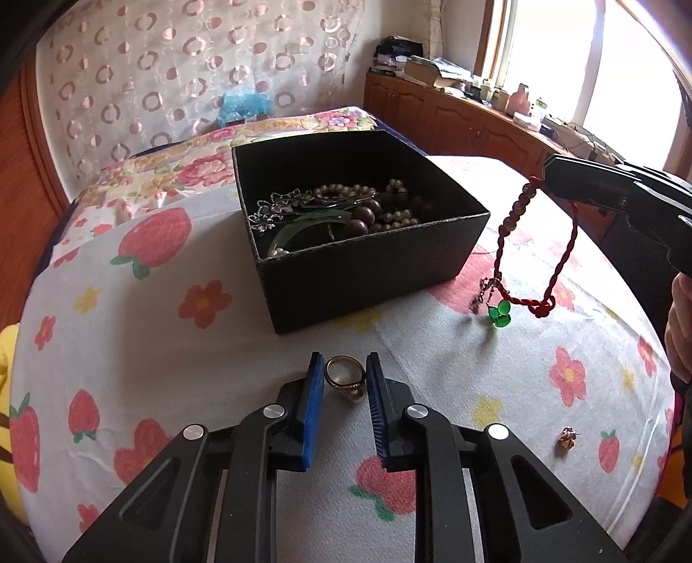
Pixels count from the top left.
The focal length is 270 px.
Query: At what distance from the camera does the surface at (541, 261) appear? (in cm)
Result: 20.0 centimetres
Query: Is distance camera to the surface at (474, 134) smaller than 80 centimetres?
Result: no
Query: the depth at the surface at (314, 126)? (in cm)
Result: 106.1 centimetres
